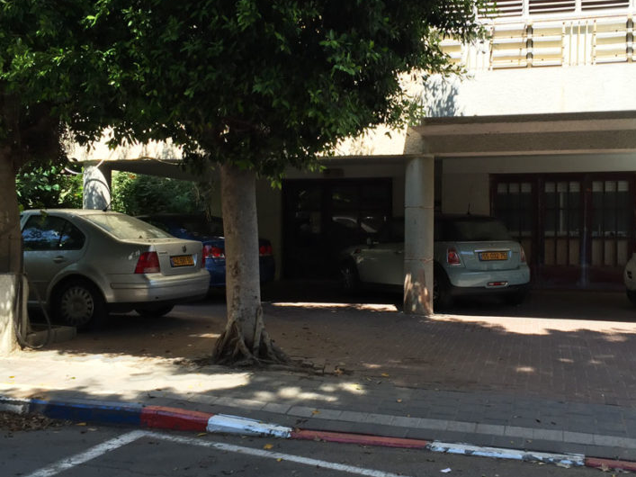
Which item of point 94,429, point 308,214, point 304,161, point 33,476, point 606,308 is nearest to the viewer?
point 33,476

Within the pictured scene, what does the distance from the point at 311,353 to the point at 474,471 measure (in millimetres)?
3566

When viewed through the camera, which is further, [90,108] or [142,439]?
[90,108]

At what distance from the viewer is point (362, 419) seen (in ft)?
18.4

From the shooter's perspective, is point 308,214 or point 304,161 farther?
point 308,214

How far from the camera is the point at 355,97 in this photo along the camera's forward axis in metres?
6.21

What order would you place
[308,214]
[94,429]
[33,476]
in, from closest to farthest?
[33,476] → [94,429] → [308,214]

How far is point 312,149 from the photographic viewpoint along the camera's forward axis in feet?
22.5

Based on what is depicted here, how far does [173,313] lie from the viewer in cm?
1100

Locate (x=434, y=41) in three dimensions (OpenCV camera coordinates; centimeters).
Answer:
(121, -205, 727)

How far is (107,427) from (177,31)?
3205mm

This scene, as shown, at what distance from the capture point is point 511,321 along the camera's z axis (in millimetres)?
10228

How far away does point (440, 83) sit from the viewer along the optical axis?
954 centimetres

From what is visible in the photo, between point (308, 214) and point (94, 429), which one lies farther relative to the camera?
point (308, 214)

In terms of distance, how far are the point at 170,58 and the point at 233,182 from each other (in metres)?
1.76

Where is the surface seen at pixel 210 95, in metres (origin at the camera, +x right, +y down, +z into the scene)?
(-0.89, -1.19, 5.94)

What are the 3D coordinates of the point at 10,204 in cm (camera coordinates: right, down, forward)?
(-351, -39, 831)

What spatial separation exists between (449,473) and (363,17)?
3.62 m

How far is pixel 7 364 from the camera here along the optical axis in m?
7.53

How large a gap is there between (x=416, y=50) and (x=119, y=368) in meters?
4.33

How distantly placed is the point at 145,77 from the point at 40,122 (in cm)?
293

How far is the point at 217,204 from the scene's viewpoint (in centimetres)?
1645

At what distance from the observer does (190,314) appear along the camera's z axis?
10989 mm
